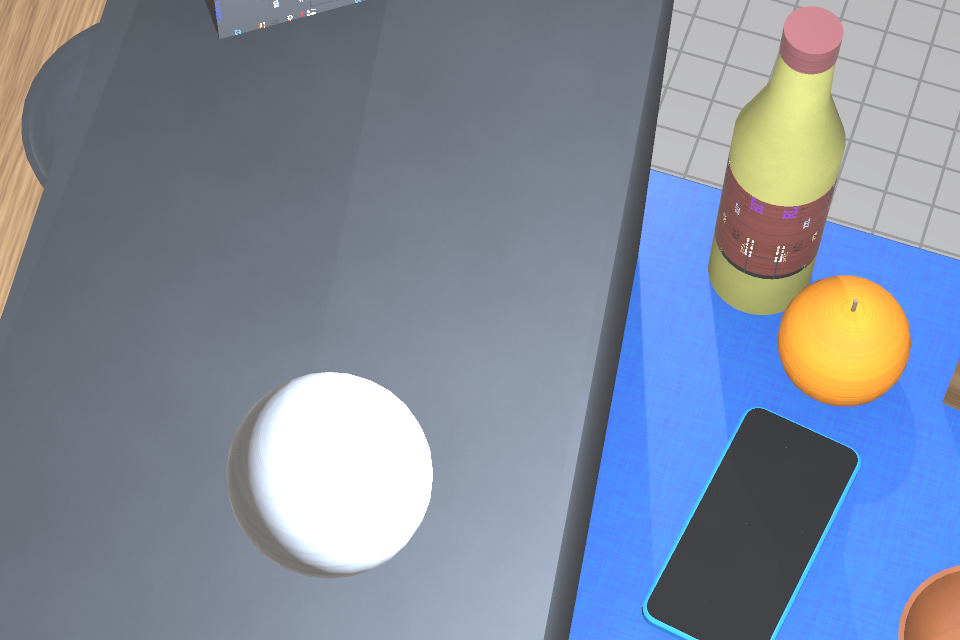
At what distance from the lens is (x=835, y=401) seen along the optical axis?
1.329 m

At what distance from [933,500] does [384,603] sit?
22.08 inches

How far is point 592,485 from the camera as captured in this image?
1225 millimetres

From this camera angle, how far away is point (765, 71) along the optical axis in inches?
101.66

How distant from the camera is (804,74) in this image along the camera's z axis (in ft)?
3.985

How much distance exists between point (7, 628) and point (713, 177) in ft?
5.705

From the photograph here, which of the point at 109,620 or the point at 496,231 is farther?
the point at 496,231

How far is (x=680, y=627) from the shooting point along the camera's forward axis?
128.2 centimetres

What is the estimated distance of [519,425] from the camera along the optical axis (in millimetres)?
885

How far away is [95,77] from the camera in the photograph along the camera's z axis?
961 millimetres

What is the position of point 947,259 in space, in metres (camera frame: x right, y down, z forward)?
(0.274, -0.035, 1.411)

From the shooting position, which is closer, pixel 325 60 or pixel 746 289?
pixel 325 60

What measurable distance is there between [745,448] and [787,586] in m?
0.085

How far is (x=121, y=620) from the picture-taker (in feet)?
2.768

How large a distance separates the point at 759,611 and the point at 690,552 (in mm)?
49

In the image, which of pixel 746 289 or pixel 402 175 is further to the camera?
pixel 746 289

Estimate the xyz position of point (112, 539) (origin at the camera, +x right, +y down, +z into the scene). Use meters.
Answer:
(-0.131, 0.078, 0.859)
